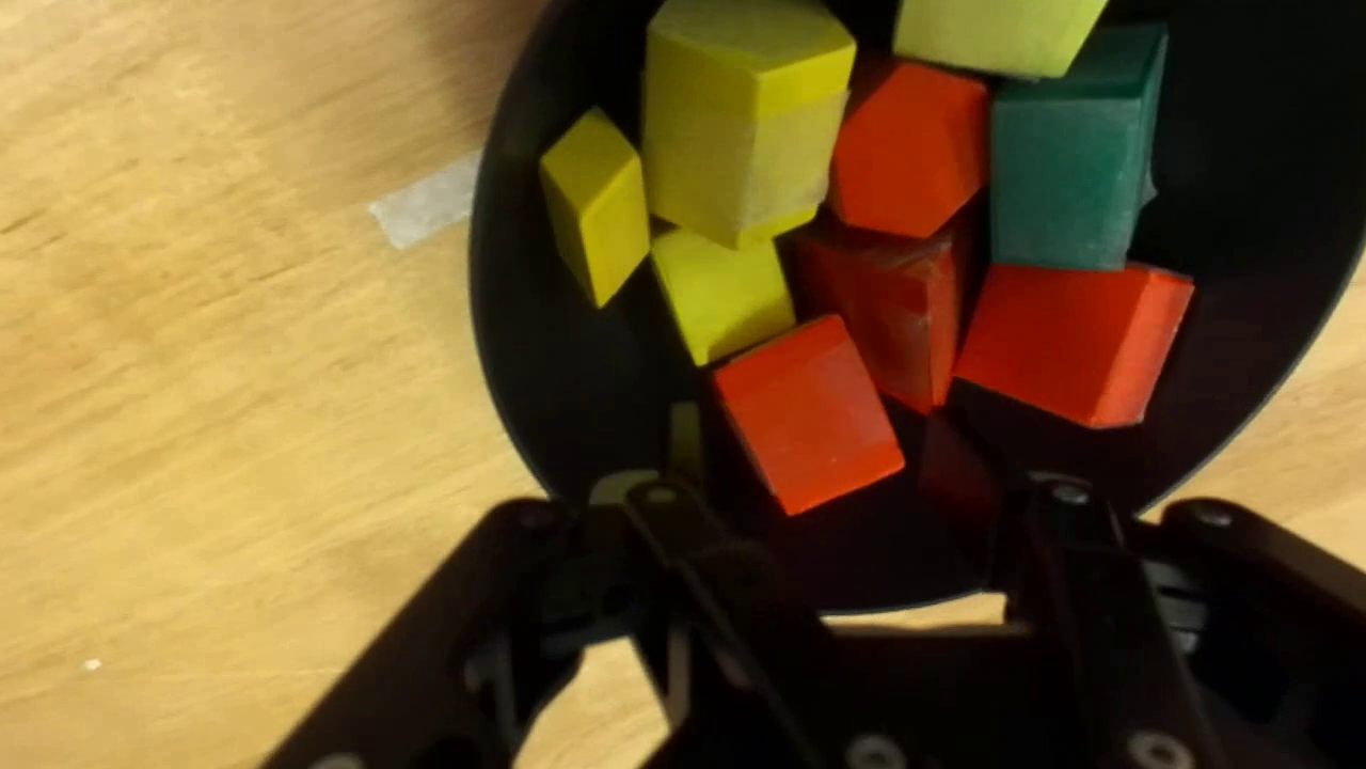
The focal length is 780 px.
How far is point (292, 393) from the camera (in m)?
0.21
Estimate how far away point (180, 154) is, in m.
0.18
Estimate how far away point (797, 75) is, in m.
0.14
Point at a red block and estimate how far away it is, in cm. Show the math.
Location: (812, 417)
Opposite edges: (771, 340), (845, 495)
Apparent span = sqrt((845 - 771)^2 + (495 - 340)^2) = 172 px
Actual span: about 4.3 cm
Depth = focal length * actual span / apparent span = 780 * 4.3 / 172 = 19.5 cm
